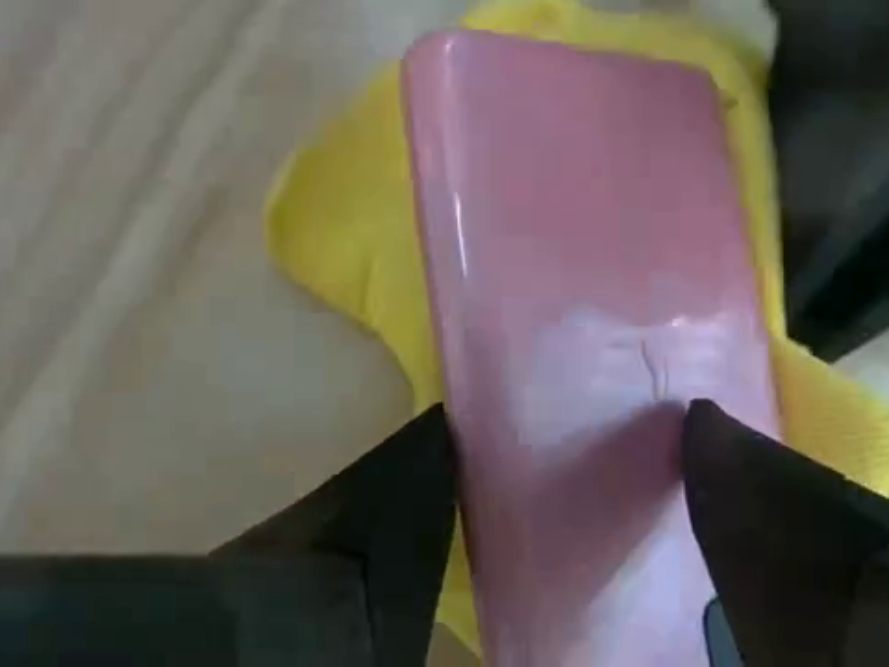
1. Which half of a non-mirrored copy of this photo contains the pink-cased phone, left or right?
right
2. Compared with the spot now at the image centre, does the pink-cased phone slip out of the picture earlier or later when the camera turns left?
earlier
